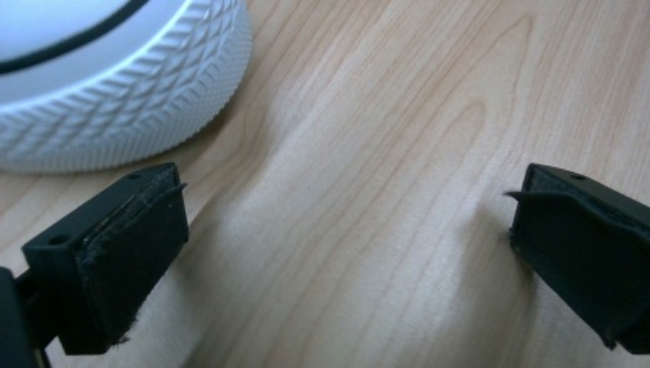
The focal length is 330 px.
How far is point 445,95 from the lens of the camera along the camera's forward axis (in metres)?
0.12

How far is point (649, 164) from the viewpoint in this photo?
105 millimetres

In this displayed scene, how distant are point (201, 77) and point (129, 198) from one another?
0.04m

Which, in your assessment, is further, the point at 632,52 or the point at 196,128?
the point at 632,52

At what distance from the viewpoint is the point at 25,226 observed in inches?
3.89

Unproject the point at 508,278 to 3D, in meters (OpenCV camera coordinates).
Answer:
(0.051, 0.026, 0.093)

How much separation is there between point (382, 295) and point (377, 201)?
27mm

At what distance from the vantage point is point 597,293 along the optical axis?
63 millimetres

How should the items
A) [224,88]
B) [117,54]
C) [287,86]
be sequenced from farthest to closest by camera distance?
1. [287,86]
2. [224,88]
3. [117,54]

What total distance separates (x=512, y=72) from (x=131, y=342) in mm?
147

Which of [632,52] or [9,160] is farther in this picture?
[632,52]

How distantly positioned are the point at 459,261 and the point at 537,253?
2.1 centimetres

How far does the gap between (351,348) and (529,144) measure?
85mm

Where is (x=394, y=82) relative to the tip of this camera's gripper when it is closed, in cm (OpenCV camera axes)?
(2.0, -3.1, 0.9)

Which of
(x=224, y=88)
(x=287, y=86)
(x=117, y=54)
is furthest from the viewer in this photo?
(x=287, y=86)

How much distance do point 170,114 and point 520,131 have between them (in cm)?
10.7

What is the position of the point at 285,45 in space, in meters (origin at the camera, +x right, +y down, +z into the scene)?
(-0.015, -0.052, 0.123)

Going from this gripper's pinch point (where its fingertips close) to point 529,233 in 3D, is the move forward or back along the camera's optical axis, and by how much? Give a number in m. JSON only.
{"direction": "back", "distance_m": 0.028}

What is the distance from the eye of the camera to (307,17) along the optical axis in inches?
5.05

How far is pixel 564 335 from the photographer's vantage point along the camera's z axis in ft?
0.29

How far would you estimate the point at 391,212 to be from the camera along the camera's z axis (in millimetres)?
100

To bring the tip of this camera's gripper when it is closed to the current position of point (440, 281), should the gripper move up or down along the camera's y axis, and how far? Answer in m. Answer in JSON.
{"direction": "down", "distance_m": 0.032}

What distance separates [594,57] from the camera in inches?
4.77

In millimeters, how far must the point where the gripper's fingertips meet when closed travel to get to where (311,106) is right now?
24

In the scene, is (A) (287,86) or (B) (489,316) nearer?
(B) (489,316)

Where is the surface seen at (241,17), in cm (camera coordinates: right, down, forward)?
(-2.3, -4.6, 9.1)

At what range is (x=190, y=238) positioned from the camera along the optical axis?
97 millimetres
